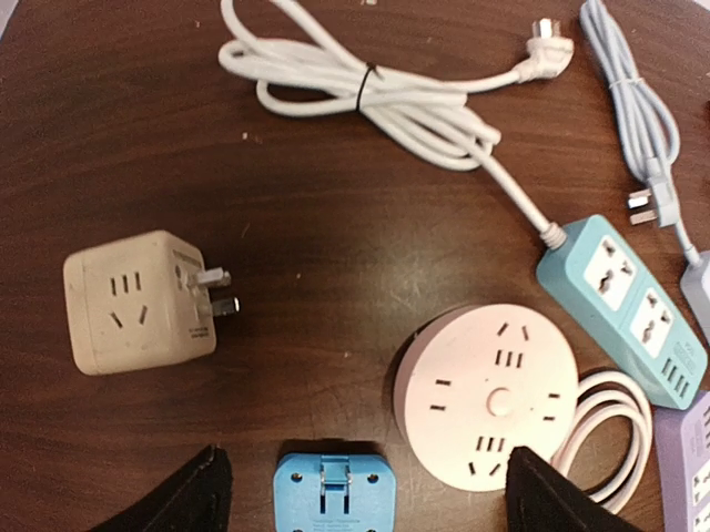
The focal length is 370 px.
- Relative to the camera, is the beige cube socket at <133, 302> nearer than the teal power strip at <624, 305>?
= Yes.
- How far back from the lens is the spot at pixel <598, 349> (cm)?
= 21.3
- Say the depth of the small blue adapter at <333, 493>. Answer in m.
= 0.173
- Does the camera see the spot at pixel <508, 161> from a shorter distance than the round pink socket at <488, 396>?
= No.
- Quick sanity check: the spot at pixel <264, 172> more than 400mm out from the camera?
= No.
